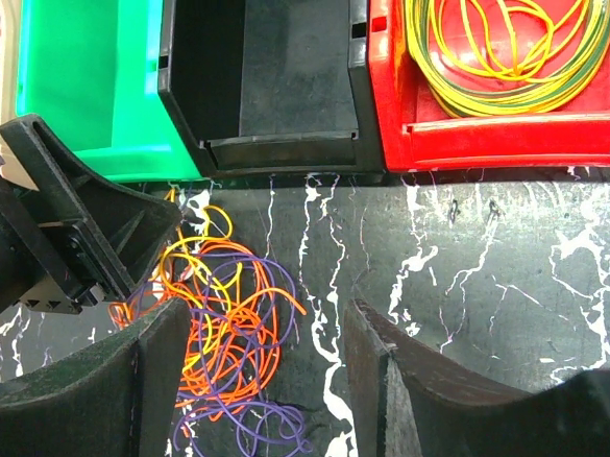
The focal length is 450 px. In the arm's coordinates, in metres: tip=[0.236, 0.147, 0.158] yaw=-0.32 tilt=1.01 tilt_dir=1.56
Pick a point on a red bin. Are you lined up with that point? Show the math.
Red bin: at (603, 130)
Spot straight below the gripper: (375, 295)
Error right in the picture ≈ 0.116 m
Error up in the picture ≈ 0.074 m
Picture right, in the arm's axes = (cos(yaw), sin(yaw)) = (cos(-0.32), sin(-0.32)) = (0.949, -0.315)
Picture up, in the arm's axes = (-sin(yaw), cos(yaw)) = (0.315, 0.949)
Move = error right × picture right + error up × picture up = 0.116 × (0.949, -0.315) + 0.074 × (0.315, 0.949) = (0.133, 0.034) m
Goal = tip + move = (0.236, 0.147) + (0.133, 0.034) = (0.369, 0.181) m
Length of the move = √(0.133² + 0.034²) = 0.137 m
Lined up (within 0.02 m)? 0.137 ≥ 0.02, so no
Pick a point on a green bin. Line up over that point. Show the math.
Green bin: at (91, 41)
Spot straight below the gripper: (375, 295)
Error right in the picture ≈ -0.206 m
Error up in the picture ≈ 0.195 m
Picture right, in the arm's axes = (cos(yaw), sin(yaw)) = (cos(-0.32), sin(-0.32)) = (0.949, -0.315)
Picture up, in the arm's axes = (-sin(yaw), cos(yaw)) = (0.315, 0.949)
Move = error right × picture right + error up × picture up = -0.206 × (0.949, -0.315) + 0.195 × (0.315, 0.949) = (-0.134, 0.250) m
Goal = tip + move = (0.236, 0.147) + (-0.134, 0.250) = (0.102, 0.397) m
Length of the move = √((-0.134)² + 0.250²) = 0.284 m
Lined up already (within 0.02 m)? 0.284 ≥ 0.02, so no
